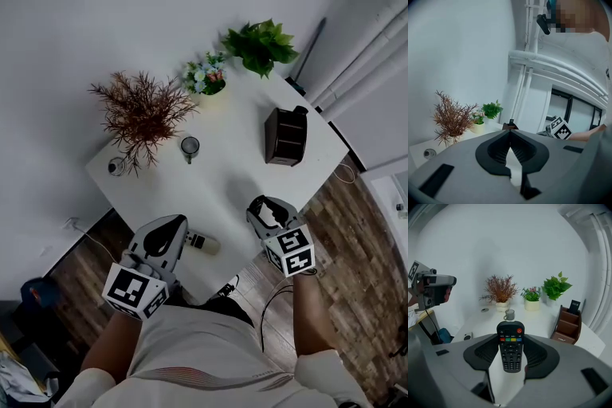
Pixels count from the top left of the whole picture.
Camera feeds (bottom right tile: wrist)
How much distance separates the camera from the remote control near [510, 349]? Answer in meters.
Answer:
Maybe 0.093 meters.
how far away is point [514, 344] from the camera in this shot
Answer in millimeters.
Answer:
Approximately 91 millimeters.
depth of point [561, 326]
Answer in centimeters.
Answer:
The camera is 19.4 centimeters from point [561, 326].
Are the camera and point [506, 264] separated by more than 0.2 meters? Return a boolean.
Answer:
true
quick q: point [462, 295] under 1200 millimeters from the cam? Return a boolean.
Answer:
true
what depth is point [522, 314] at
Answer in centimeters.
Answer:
I'd say 42.2 centimeters.
